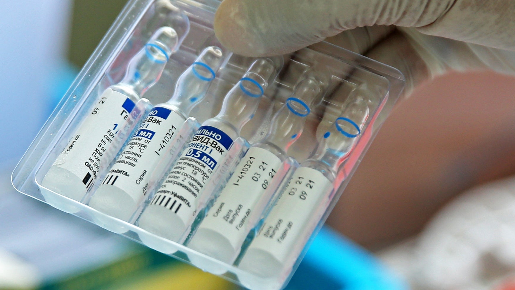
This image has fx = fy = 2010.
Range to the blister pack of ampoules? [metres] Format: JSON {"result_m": 0.572}
